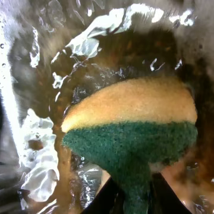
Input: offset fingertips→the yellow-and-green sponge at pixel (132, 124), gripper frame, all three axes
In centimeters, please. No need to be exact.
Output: 0 centimeters left, 3 centimeters up and 1 centimeter back
